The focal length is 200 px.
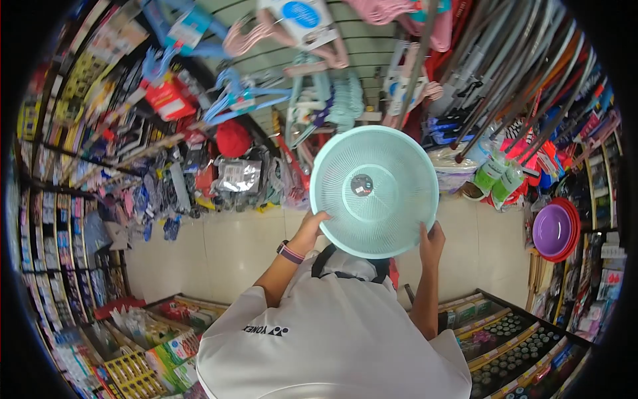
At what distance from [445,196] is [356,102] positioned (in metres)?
1.24

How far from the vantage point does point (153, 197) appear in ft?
4.21

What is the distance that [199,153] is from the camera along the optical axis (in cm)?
101.5

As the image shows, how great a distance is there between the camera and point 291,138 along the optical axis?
790 mm

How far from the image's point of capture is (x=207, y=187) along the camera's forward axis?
1089 mm

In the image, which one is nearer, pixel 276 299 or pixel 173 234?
pixel 276 299

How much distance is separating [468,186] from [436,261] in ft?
3.03

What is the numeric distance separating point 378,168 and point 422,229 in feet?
0.71

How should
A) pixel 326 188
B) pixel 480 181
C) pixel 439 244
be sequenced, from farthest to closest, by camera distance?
pixel 480 181
pixel 326 188
pixel 439 244

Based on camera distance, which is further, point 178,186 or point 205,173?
point 178,186

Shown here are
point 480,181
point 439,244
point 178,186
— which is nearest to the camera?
point 439,244

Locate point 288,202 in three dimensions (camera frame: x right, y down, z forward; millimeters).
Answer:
(-207, -1, 1346)

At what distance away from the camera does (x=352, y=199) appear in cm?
56.1

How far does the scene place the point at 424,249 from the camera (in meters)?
0.43

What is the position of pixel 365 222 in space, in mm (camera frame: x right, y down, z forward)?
(125, 57, 553)

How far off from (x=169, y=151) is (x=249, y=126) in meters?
0.85

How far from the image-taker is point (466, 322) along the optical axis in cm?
102.6

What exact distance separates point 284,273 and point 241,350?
0.850ft

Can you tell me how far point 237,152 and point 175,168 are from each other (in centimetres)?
71.5

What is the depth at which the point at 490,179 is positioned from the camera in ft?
2.71

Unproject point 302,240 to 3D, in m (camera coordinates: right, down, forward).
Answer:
(-0.039, 0.087, 0.457)

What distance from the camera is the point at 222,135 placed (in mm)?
767

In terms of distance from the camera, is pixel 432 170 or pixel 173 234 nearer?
pixel 432 170
